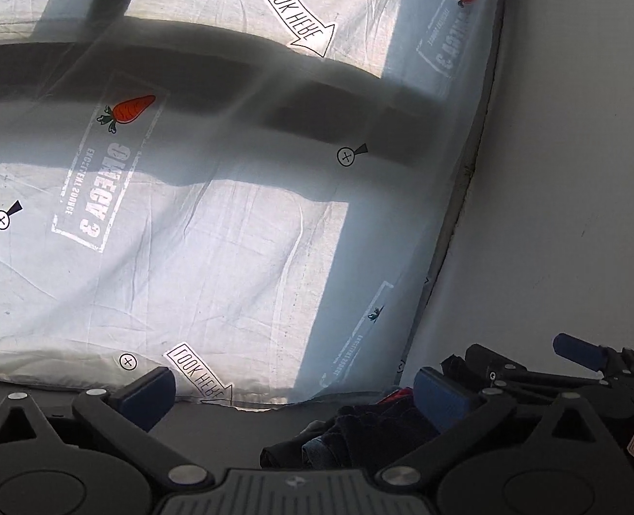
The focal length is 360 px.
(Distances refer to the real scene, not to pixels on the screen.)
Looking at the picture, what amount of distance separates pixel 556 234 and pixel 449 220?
0.20 m

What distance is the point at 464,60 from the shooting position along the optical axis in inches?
18.93

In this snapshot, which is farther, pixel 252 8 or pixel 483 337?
pixel 483 337

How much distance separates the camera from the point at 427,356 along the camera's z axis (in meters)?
0.64

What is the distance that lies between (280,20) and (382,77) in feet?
0.53

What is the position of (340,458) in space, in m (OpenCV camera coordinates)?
(0.029, 0.220, 0.353)

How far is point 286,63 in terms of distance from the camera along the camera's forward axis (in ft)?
1.36

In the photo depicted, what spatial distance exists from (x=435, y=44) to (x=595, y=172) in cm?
29.7

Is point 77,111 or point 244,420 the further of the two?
point 244,420

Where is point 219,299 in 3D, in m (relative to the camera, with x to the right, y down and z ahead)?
(-0.144, 0.062, 0.522)

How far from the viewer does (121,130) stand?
1.223 ft

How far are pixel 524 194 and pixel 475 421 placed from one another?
0.49 meters

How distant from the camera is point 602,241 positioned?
0.35 m

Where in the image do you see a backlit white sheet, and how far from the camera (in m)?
(198, 222), 0.458 m

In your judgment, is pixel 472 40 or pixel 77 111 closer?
pixel 77 111

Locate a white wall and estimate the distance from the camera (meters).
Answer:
(586, 174), 0.372 meters

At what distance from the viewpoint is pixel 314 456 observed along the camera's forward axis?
1.220 feet

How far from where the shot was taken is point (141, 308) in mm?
487

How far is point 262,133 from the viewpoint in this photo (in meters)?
0.44
